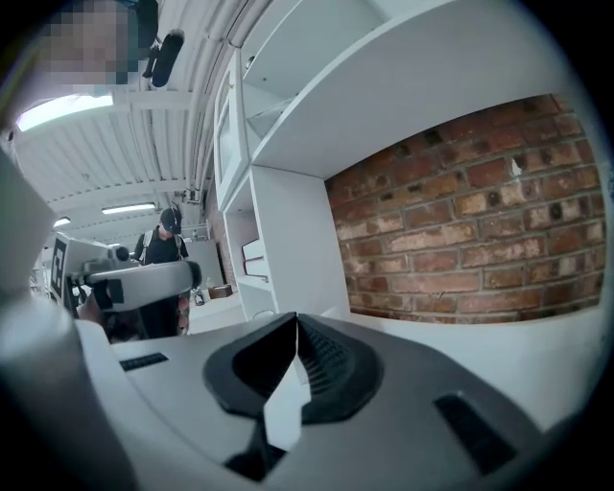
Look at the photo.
**Depth of the point at column 250, row 141 from the viewer in centimetres? Return JSON.**
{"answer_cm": 27.0}

**In this picture, how far from the camera is the point at column 389, row 125 in centimetres? Return JSON.**
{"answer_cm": 19.7}

**quick check: the point at column 273, row 242 or the point at column 376, row 340 closer to cam? Return JSON.**
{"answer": "point at column 376, row 340"}

**how far away is the point at column 290, row 116 from the camera in this shot
I need it in centimetres. Return JSON.**
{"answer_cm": 16.8}

**How long would a straight line from the point at column 376, row 340 to the point at column 391, row 209 be in centimetres? Return JSON.**
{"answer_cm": 38.3}

